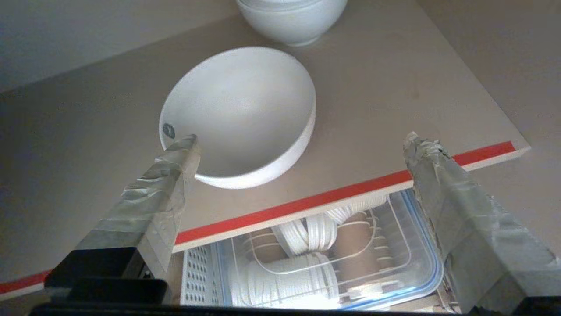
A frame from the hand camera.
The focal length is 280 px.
Operator: What's the depth of point [429, 45] in this frame? I need it in centimeters. A rough figure will do. Say it as you would aloud.
Robot: twenty-six centimetres
Operator: How far is point [157, 188] from me, looking through this camera? I need it in centimeters. A rough figure will do. Say it as you would aloud.
Robot: nine centimetres
Operator: Out of point [208, 27] and point [185, 278], which one is the farther away?
Robot: point [185, 278]
Operator: Depth reading at point [403, 181]? I need it in centimeters. A rough figure will do. Say it as you would aloud.
Robot: twenty-two centimetres
Operator: Range to point [80, 205]? I need it in centimeters. A rough figure will do. Say it as you would aloud.
Robot: twenty-seven centimetres
Operator: What depth does the camera see point [177, 117] at? I need it in centimeters. A rough figure will do. Say it as you would aloud.
Robot: twenty-one centimetres
Operator: Measure point [80, 205] to point [429, 45], straight line. I need it in centimeters. A rough figure will do. Say it as you would aloud.
Robot: thirty-six centimetres
